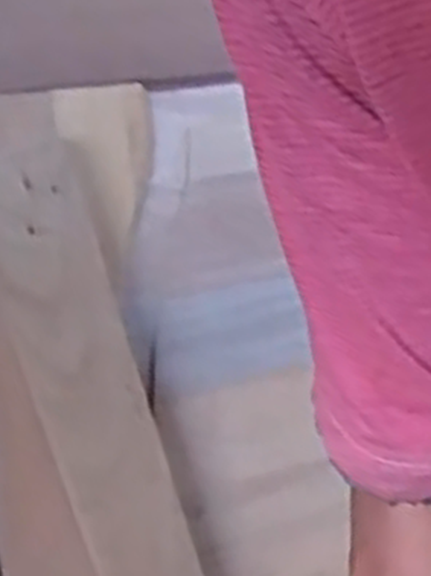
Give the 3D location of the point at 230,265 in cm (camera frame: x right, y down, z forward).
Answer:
(1.5, -2.1, 105.4)

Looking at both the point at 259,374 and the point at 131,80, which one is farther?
the point at 259,374

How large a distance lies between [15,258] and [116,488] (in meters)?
0.240

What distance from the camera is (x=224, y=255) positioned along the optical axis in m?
1.047

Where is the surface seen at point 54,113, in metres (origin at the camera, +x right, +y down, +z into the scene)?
(-0.125, -0.136, 0.893)

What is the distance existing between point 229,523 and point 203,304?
9.37 inches

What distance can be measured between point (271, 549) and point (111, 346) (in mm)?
337

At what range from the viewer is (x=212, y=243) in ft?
3.382

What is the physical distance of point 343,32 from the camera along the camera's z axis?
0.868ft

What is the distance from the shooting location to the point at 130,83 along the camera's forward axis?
93.0 centimetres

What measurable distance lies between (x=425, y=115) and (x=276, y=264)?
2.729ft

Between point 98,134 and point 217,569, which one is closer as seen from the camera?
point 98,134

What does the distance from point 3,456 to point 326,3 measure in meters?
0.792

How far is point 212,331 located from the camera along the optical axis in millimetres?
1047

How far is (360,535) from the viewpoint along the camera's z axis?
1.388 feet

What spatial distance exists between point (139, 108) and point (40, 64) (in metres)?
0.091

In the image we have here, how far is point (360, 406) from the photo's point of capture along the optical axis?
387 mm

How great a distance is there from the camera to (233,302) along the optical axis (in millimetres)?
1066

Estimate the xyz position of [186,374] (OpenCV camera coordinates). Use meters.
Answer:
(-0.027, 0.082, 1.028)

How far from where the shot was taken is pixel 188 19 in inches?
40.09

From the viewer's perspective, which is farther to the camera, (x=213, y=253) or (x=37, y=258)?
(x=213, y=253)
